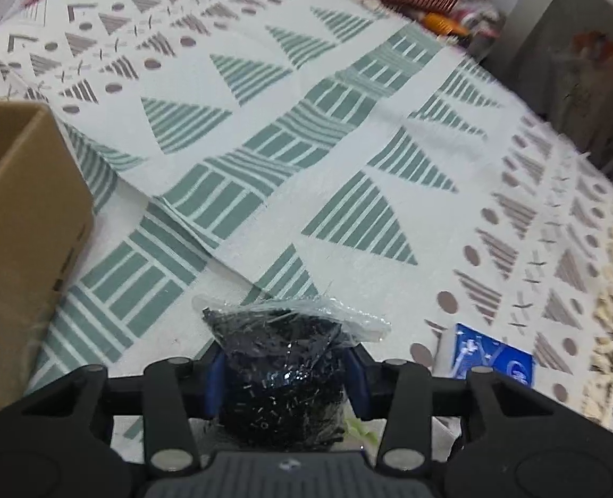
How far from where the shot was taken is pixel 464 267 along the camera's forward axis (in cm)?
27.3

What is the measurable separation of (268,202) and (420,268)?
0.362 feet

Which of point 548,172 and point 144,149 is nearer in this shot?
point 144,149

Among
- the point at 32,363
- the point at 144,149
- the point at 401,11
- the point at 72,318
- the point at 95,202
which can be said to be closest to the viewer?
the point at 32,363

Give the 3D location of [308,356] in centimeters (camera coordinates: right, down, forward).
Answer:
(0.1, 3.6, 13.0)

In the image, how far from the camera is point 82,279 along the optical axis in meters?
0.210

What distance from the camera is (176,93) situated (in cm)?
30.7

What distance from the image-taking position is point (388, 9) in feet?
1.513

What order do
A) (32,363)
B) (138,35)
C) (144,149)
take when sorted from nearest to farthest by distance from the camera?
(32,363)
(144,149)
(138,35)

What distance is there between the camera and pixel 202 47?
34.2cm

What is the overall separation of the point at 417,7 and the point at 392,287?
0.471 metres

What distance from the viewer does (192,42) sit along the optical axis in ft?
1.129

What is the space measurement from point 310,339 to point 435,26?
531 mm

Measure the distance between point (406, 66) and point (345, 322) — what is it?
35.0cm

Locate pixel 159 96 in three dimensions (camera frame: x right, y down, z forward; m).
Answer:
(-0.124, -0.129, 0.302)

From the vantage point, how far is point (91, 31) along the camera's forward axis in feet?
1.101

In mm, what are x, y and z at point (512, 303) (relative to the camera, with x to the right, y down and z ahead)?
(158, 42, 273)

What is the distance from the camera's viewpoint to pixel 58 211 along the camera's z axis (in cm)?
17.7

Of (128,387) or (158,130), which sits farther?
(158,130)

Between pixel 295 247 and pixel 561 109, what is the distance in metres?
0.719

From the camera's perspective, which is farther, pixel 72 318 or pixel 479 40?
pixel 479 40

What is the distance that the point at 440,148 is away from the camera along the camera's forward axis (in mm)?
323

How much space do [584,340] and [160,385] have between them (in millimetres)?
338
